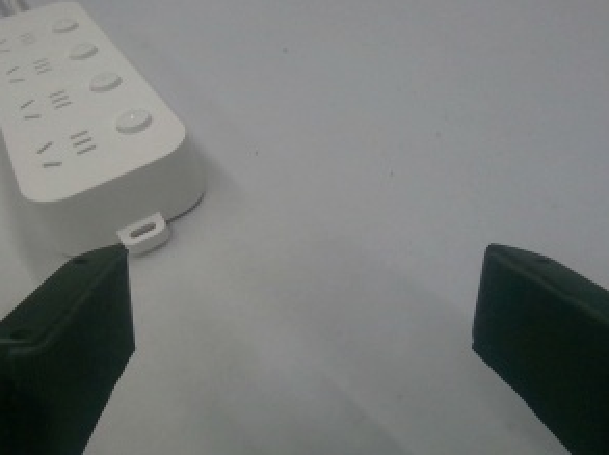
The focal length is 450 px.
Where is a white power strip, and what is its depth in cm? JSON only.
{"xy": [104, 163], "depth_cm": 17.2}
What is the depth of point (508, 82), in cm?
23.6
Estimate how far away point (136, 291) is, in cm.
16.9
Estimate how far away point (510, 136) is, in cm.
20.6
